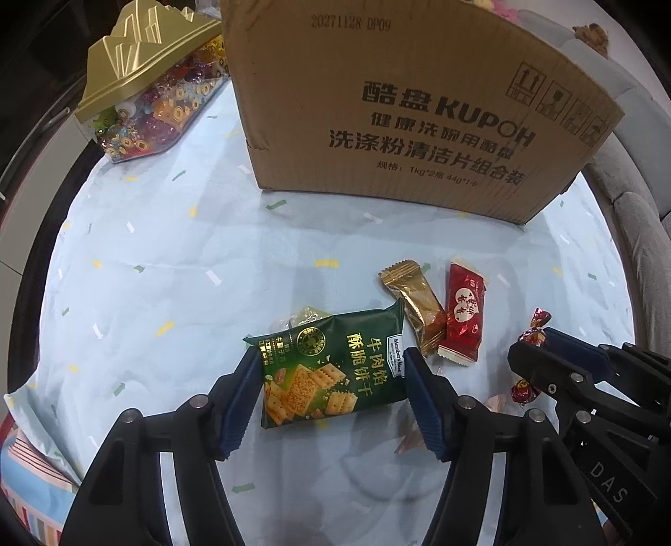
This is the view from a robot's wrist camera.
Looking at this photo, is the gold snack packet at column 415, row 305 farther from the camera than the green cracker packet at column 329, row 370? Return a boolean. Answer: true
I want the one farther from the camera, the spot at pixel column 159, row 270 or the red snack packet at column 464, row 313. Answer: Probably the spot at pixel column 159, row 270.
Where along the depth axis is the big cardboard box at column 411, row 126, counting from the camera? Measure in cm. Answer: It's roughly 11.5 cm from the lens.
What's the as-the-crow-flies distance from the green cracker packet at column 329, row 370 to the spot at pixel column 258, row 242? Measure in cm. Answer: 9.9 cm or so.
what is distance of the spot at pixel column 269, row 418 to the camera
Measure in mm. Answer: Depth: 111 mm.
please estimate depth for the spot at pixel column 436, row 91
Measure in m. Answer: 0.091 m from the camera.
